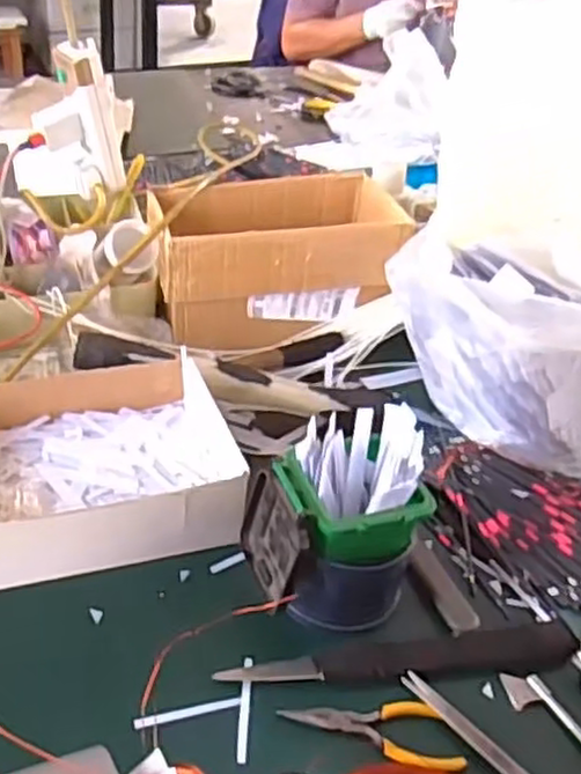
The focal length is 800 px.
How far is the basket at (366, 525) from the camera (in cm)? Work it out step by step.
Opposite edges: (361, 408), (361, 566)
Physical span ≈ 11.4 cm
Span in the image = 566 - 408 = 158 px
Distance = focal length · physical span / span in the image = 800 · 11.4 / 158 = 57.7 cm
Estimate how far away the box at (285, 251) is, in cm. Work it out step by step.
Opposite edges: (160, 258), (414, 233)
Physical span ≈ 29.2 cm
Span in the image = √((414 - 160)² + (258 - 233)²) = 255 px
Distance = focal length · physical span / span in the image = 800 · 29.2 / 255 = 91.6 cm
